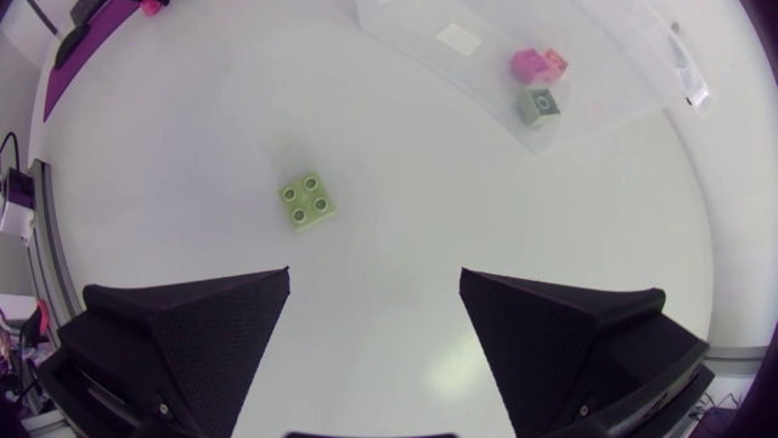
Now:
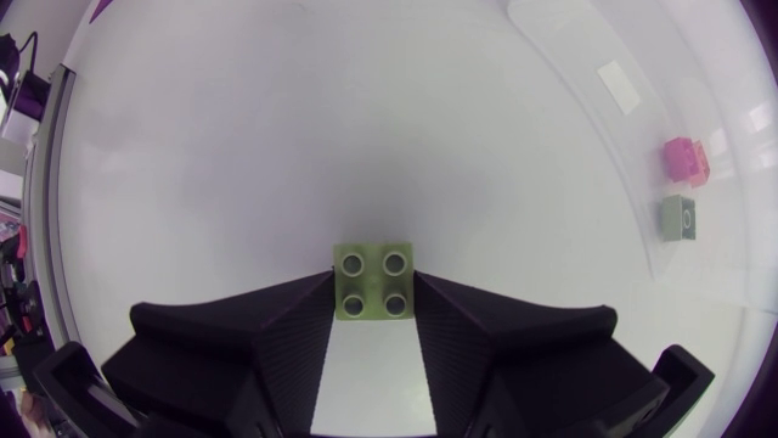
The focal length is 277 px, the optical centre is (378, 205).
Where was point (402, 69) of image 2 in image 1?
[299, 88]
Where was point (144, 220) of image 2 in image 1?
[159, 237]
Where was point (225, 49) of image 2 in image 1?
[185, 109]
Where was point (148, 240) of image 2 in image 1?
[166, 248]
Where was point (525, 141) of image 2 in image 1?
[385, 101]
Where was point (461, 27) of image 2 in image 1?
[329, 49]
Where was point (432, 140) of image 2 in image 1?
[326, 121]
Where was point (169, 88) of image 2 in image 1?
[151, 146]
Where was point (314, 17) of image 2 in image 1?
[237, 73]
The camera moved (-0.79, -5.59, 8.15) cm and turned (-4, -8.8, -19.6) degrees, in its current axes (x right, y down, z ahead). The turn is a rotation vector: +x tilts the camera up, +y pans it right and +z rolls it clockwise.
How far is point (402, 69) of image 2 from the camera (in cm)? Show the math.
Match in image 1: (299, 88)
Lens distortion: too large to triangulate
Estimated depth ≈ 13.7 cm
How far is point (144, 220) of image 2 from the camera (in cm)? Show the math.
Match in image 1: (159, 237)
Lens distortion: too large to triangulate
Estimated depth ≈ 12.9 cm
